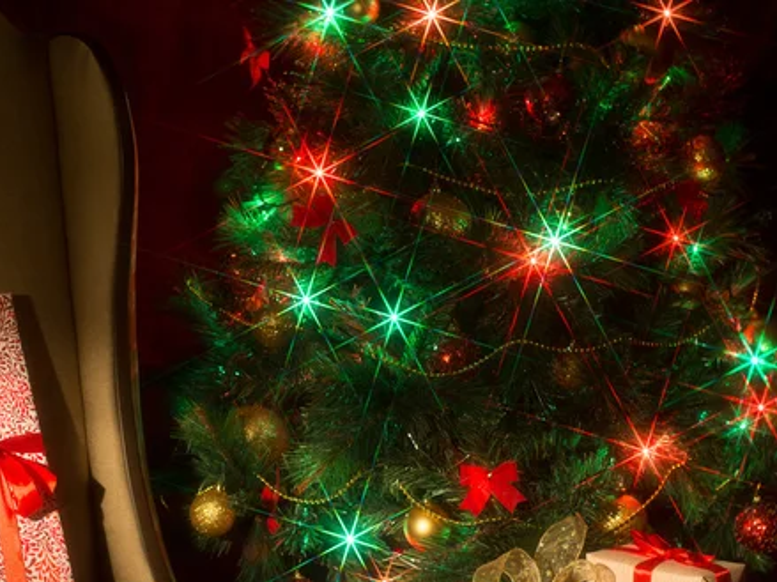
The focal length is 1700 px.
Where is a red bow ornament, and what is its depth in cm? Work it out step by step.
Location: (326, 222)
Opposite edges: (308, 200), (337, 262)
Span in the image = √((337 − 308)² + (262 − 200)²) = 68 px
Physical span ≈ 9.5 cm
Distance = focal length × physical span ÷ span in the image = 1700 × 9.5 ÷ 68 = 237.5 cm
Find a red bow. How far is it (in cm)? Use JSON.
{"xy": [0, 457], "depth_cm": 185.9}
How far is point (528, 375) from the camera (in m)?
2.431
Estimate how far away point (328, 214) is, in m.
2.374
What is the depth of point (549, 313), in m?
2.409
